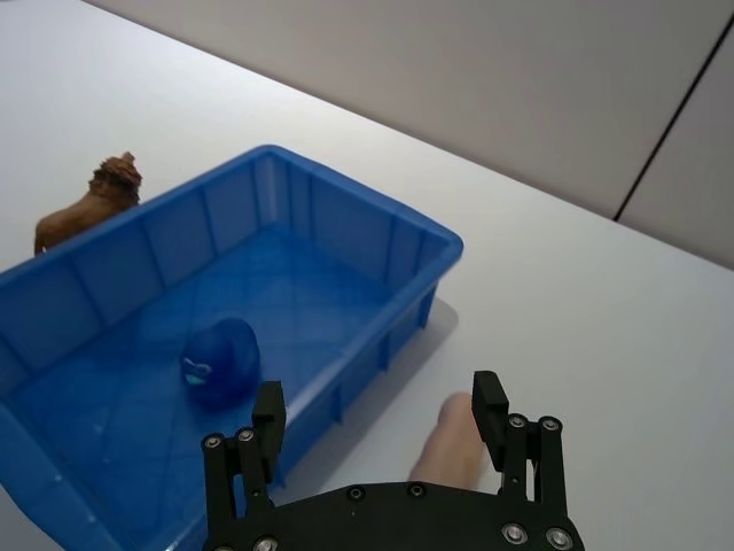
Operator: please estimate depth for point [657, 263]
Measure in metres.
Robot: Point [657, 263] sits about 0.390 m away.
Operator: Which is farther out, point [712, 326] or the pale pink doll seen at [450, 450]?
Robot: It's point [712, 326].
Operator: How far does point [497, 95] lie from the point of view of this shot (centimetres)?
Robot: It's 44.5 cm away.
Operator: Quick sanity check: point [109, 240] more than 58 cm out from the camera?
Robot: no
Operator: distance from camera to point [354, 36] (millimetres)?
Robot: The camera is 505 mm from point [354, 36].
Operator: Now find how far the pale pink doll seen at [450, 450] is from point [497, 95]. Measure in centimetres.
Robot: Straight line: 36.1 cm.
